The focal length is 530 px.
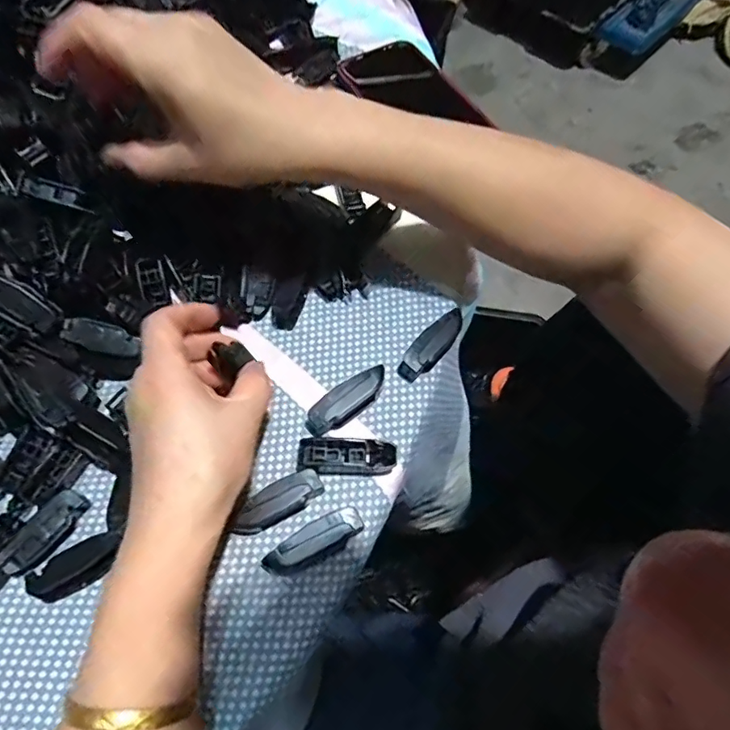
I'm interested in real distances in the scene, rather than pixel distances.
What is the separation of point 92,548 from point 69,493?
0.034 m

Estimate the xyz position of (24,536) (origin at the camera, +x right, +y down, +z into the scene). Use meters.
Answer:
(-0.182, 0.092, 0.283)

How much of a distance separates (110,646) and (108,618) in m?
0.010

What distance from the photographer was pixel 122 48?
22.4 cm

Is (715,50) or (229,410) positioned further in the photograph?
(715,50)

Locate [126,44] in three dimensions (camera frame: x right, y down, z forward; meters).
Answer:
(-0.101, -0.136, 0.224)

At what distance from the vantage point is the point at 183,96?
0.236 metres

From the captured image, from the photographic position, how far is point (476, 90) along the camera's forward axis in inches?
64.54

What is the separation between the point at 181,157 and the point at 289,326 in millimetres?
127

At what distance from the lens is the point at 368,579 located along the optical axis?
2.737 feet

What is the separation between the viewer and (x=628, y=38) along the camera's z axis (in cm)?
166.1

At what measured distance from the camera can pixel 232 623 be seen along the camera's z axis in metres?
0.274

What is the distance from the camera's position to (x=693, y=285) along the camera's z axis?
0.282 metres

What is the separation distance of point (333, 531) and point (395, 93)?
0.356m

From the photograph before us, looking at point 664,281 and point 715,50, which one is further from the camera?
point 715,50

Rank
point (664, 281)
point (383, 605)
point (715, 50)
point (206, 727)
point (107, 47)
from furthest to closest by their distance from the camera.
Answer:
point (715, 50), point (383, 605), point (664, 281), point (206, 727), point (107, 47)

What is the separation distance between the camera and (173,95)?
23.6cm

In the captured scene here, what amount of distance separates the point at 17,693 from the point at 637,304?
1.254 feet

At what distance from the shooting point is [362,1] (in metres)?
0.506

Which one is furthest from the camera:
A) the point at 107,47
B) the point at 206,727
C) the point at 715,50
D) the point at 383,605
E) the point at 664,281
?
the point at 715,50

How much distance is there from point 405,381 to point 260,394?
9.7 cm

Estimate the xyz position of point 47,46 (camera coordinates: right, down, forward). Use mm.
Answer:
(-139, -139, 231)

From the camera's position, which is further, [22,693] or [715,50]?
[715,50]
